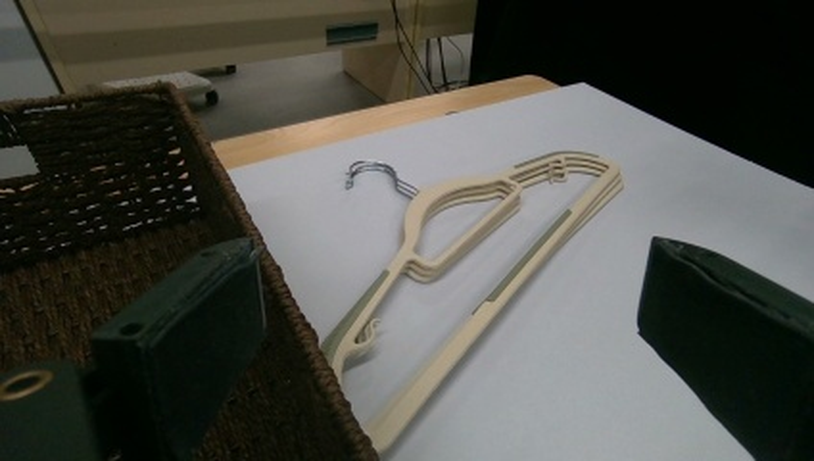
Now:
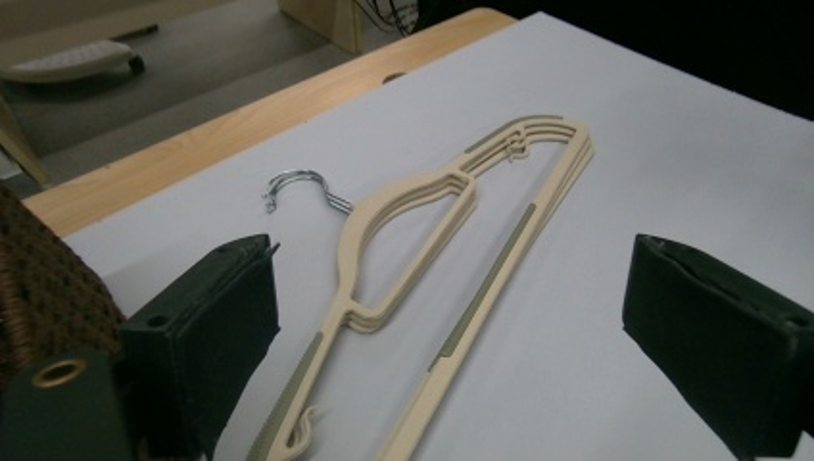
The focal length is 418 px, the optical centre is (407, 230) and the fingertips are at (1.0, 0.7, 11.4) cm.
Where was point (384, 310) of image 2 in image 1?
[440, 263]
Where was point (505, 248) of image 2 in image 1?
[543, 237]
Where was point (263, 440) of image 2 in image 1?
[335, 335]
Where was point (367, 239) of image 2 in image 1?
[428, 217]
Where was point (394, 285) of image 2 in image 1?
[449, 248]
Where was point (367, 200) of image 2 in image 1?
[430, 189]
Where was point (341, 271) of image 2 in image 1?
[406, 232]
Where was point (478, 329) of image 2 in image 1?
[516, 291]
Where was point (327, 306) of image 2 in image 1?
[393, 254]
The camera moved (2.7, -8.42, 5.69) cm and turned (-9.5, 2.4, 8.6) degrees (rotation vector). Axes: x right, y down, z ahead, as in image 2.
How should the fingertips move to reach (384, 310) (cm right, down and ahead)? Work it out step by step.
Match in image 1: (440, 263)
Lens distortion: small
With the camera's turn undone = (440, 263) rotated by (9.5, -2.4, -8.6) degrees = (422, 190)
Parallax in y = 190 − 310 = -120 px
Pixels from centre = 190 − 230 = -40 px
Depth = (focal length × move down − pixels from centre × move ahead) ÷ parallax = (418 × (-8.42) − (-40) × 5.69) ÷ (-120) = (-3519.56 − (-227.6)) ÷ (-120) = -3291.96 ÷ (-120) = 27.4 cm
Right of the camera = (x − centre x) × depth ÷ focal length = (384 − 407) × 27.4 ÷ 418 = -1.5 cm
Down from the camera = (y − centre y) × depth ÷ focal length = (310 − 230) × 27.4 ÷ 418 = 5.2 cm
From the fingertips = (right, down, depth) − fingertips = (-1.5, 5.2, 27.4) − (1.0, 0.7, 11.4) = (-2.5, 4.5, 16.0) cm
Between the fingers? no
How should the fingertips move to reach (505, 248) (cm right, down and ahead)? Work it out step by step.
Match in image 1: (543, 237)
Lens distortion: small
With the camera's turn undone = (543, 237) rotated by (9.5, -2.4, -8.6) degrees = (520, 149)
Parallax in y = 149 − 248 = -99 px
Pixels from centre = 149 − 230 = -81 px
Depth = (focal length × move down − pixels from centre × move ahead) ÷ parallax = (418 × (-8.42) − (-81) × 5.69) ÷ (-99) = (-3519.56 − (-460.89)) ÷ (-99) = -3058.67 ÷ (-99) = 30.9 cm
Right of the camera = (x − centre x) × depth ÷ focal length = (505 − 407) × 30.9 ÷ 418 = 7.2 cm
Down from the camera = (y − centre y) × depth ÷ focal length = (248 − 230) × 30.9 ÷ 418 = 1.3 cm
From the fingertips = (right, down, depth) − fingertips = (7.2, 1.3, 30.9) − (1.0, 0.7, 11.4) = (6.2, 0.6, 19.5) cm
Between the fingers? no
